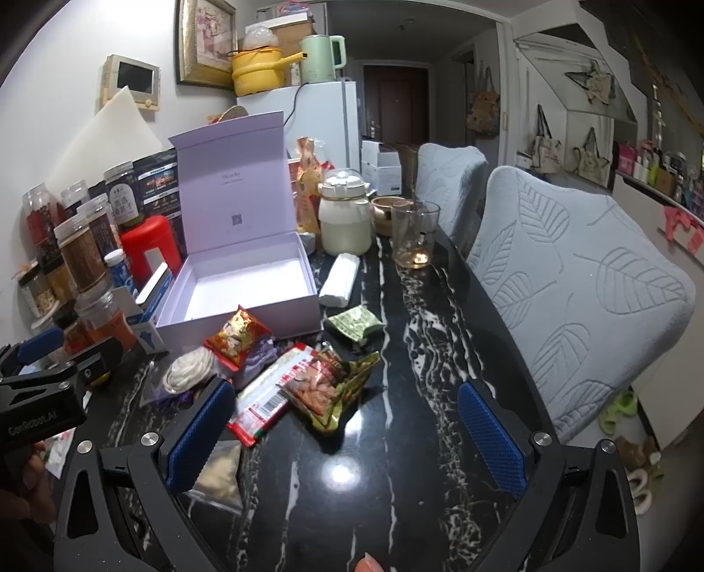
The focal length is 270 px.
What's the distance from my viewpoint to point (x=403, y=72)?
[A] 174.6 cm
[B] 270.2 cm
B

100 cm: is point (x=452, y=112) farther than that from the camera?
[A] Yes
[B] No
A

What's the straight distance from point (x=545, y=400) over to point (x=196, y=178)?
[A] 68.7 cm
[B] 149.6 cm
A

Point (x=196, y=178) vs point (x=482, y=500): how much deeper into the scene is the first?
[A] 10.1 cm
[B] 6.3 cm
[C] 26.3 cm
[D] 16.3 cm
C

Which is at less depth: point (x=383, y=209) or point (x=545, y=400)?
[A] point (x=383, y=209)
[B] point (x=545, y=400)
B

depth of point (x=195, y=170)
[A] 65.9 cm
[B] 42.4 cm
B

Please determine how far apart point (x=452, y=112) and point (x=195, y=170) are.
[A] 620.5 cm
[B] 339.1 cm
B

